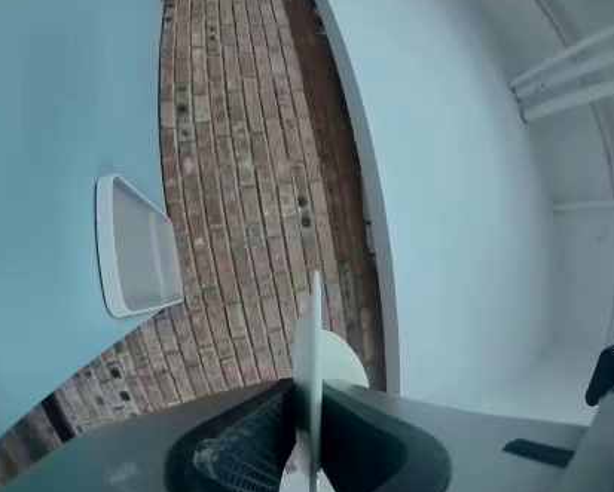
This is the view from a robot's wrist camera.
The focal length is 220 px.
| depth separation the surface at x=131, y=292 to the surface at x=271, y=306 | 0.441 m |
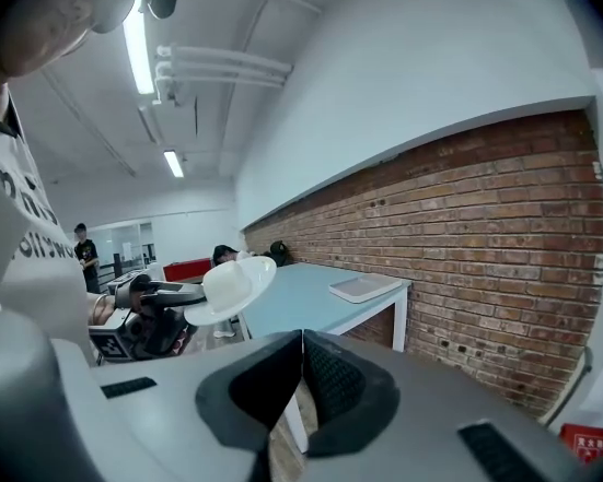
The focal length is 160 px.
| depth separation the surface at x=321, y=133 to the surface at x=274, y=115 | 0.675 m |
